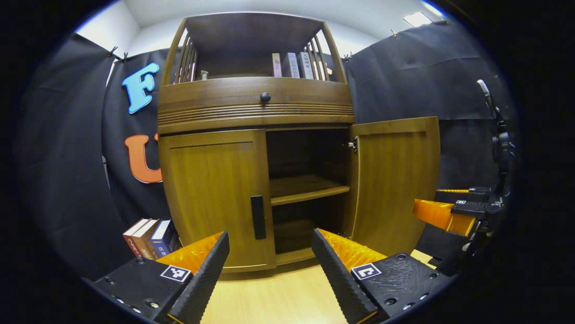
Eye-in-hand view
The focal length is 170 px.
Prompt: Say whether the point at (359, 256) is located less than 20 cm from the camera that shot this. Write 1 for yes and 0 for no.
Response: 1

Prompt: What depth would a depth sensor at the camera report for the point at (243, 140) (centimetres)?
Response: 38.1

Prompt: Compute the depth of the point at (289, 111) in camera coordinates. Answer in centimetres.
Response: 40.9

